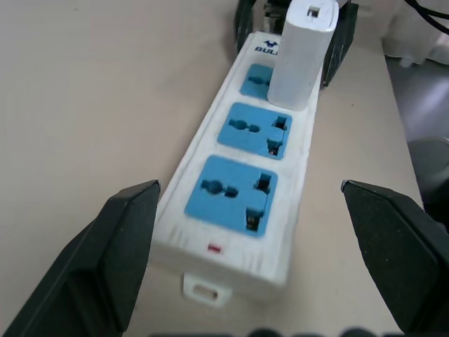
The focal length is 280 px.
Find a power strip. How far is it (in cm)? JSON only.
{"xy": [228, 208], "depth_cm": 11.7}
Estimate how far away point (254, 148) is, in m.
0.140
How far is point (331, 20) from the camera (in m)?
0.133
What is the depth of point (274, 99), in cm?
15.9
